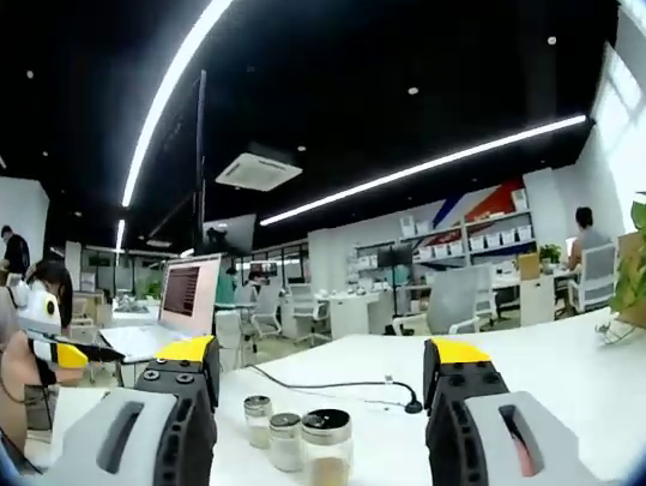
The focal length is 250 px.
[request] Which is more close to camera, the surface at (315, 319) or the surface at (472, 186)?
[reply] The surface at (315, 319).
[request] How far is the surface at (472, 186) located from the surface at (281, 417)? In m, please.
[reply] Approximately 5.39 m.
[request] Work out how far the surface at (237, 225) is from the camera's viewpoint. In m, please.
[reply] Approximately 1.99 m.
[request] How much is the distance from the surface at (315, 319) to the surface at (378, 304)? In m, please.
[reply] Approximately 1.06 m.
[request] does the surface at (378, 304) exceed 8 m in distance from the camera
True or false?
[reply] False.
